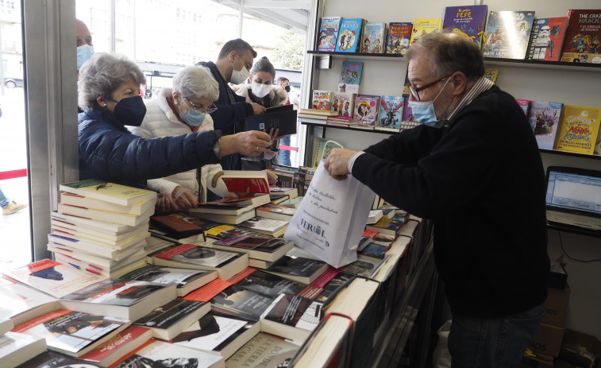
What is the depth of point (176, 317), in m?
0.954
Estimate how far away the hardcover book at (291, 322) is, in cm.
99.1
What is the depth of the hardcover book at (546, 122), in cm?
292.4
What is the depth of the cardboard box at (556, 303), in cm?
291.6
